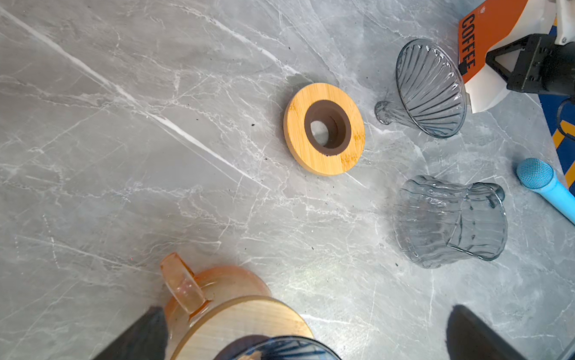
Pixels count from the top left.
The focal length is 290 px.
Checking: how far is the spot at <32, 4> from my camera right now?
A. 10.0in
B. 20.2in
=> A
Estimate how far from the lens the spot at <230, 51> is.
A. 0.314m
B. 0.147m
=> A
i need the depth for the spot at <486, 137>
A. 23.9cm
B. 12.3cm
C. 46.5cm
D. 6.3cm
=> C
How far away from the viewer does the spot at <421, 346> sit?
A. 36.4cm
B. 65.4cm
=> A
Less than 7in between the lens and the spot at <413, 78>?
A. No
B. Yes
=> A
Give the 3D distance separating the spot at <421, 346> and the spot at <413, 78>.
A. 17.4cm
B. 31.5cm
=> B
